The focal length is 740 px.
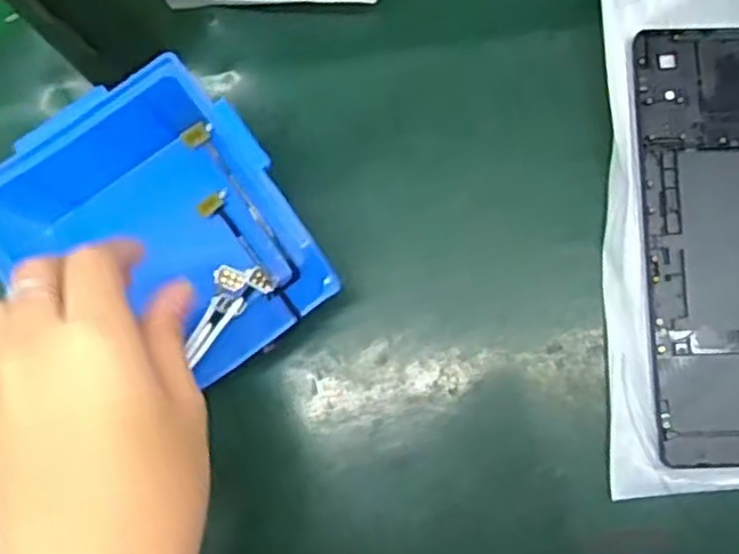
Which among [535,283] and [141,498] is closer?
[141,498]

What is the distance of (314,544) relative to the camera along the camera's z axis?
386 millimetres

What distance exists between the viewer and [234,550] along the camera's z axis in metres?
0.388

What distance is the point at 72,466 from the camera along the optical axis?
26.2 centimetres

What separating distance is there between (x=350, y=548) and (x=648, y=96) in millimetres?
290

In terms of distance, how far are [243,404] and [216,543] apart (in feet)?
0.233

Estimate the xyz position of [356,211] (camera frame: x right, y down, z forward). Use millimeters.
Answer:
(-5, -35, 407)

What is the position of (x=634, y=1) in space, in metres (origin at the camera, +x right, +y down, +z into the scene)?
(0.148, -0.152, 0.403)

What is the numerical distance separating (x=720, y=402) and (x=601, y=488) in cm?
7.6

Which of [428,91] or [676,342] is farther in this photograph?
[428,91]

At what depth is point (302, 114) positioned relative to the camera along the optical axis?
0.423m

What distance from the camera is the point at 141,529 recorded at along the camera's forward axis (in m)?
0.261

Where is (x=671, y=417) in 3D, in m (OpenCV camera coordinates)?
(0.155, 0.072, 0.365)

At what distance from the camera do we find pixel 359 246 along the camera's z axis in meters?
0.403

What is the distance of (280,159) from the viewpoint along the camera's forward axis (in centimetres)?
41.4

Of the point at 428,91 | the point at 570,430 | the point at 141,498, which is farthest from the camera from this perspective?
the point at 428,91

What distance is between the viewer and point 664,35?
40.1cm

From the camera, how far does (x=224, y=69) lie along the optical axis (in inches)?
16.64

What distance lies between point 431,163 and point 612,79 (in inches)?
4.13

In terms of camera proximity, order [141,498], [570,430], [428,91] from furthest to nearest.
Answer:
[428,91]
[570,430]
[141,498]

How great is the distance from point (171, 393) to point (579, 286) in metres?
0.214

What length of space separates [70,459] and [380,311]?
7.03 inches

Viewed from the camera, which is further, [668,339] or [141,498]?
[668,339]
